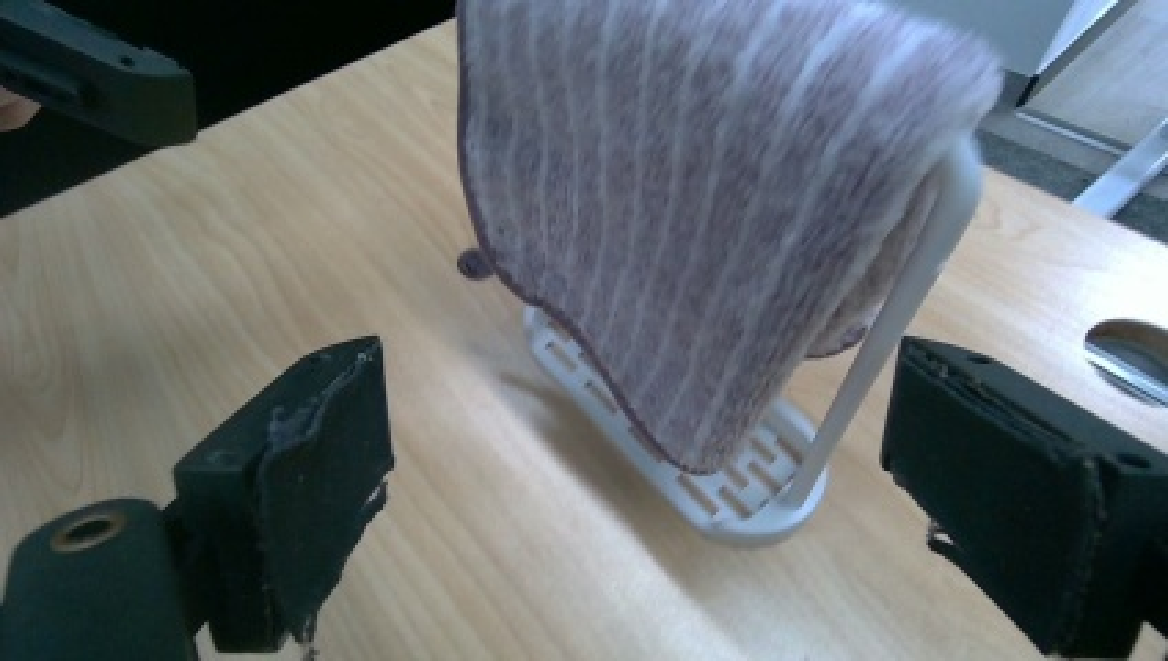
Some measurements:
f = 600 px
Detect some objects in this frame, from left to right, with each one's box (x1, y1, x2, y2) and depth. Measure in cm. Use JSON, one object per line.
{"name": "striped gray towel", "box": [457, 0, 1000, 474], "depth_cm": 13.9}
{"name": "white plastic towel rack", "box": [526, 135, 981, 545], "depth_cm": 25.8}

